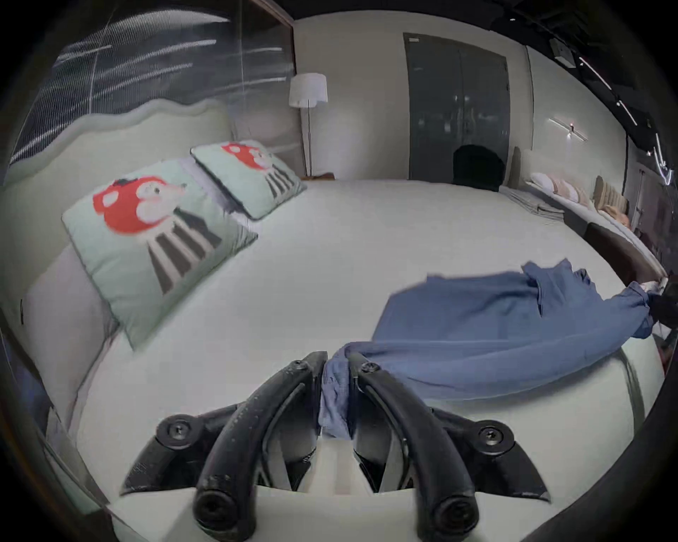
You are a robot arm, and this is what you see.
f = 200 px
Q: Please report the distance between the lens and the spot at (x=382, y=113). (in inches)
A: 75.5 inches from the camera.
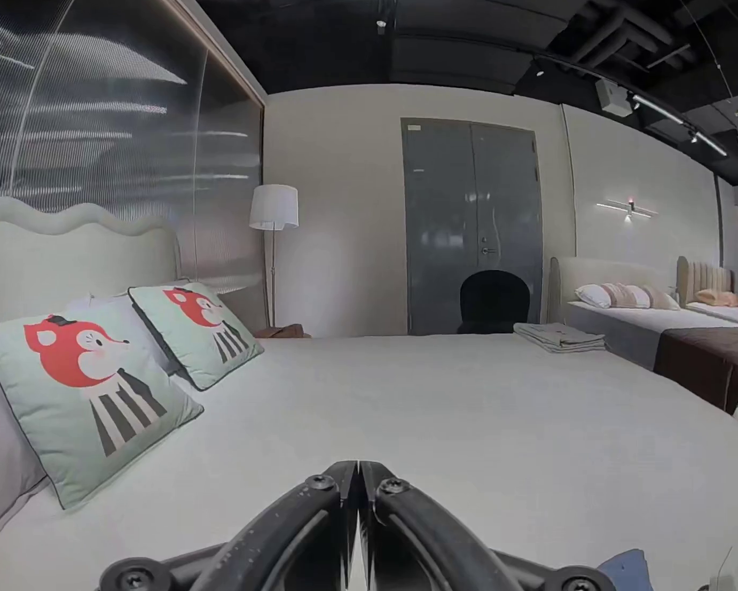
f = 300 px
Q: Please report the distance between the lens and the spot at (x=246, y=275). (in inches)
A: 97.0 inches from the camera.
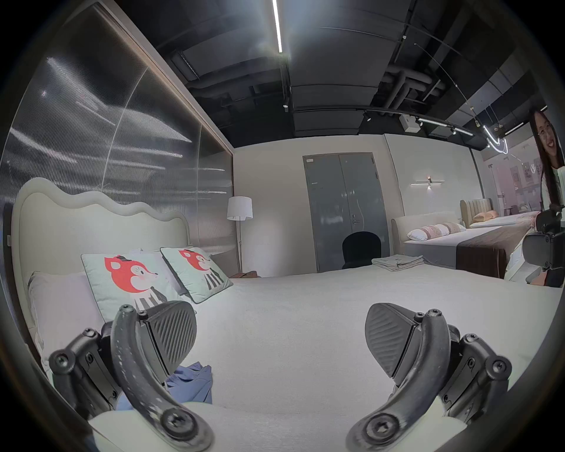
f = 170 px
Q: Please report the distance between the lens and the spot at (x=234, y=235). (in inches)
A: 114.3 inches from the camera.
